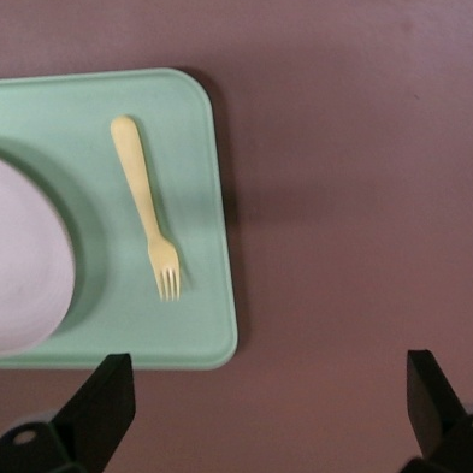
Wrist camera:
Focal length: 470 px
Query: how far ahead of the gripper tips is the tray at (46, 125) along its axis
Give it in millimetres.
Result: 229 mm
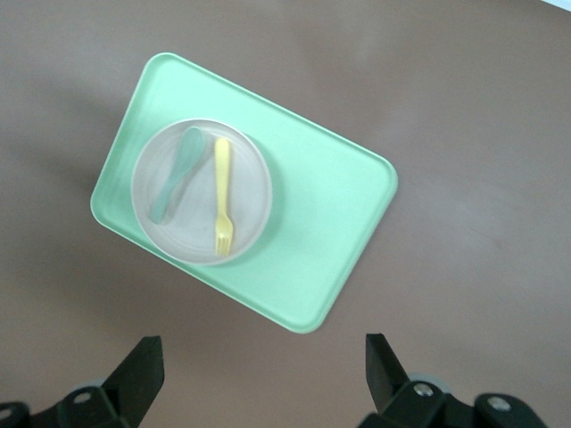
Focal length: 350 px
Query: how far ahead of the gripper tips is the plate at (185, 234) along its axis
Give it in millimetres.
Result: 334 mm
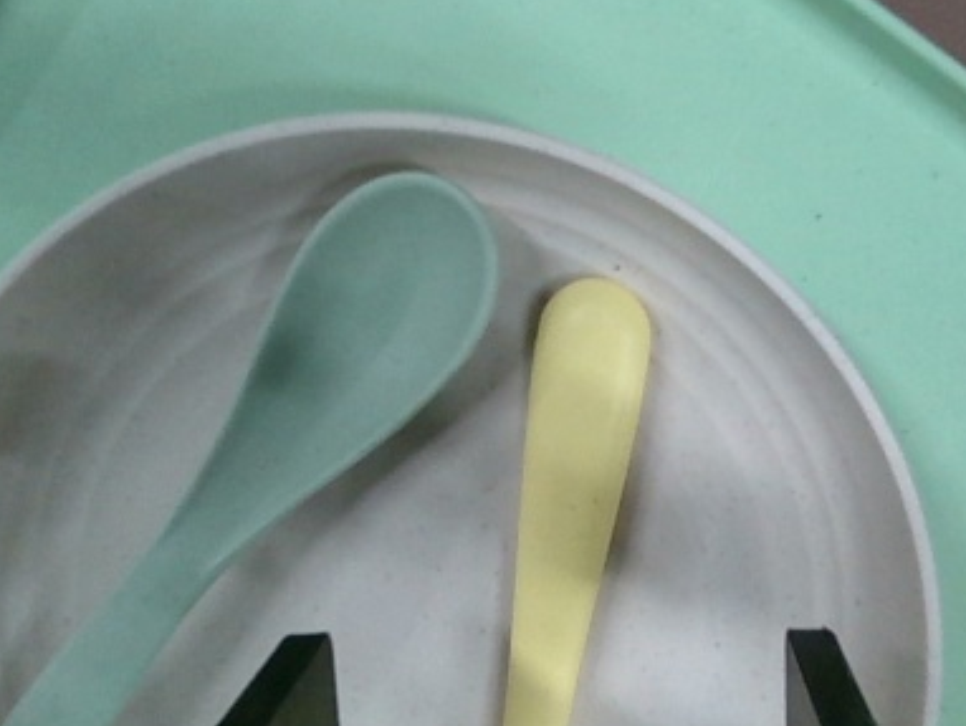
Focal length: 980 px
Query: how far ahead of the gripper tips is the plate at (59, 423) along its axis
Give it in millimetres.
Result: 31 mm
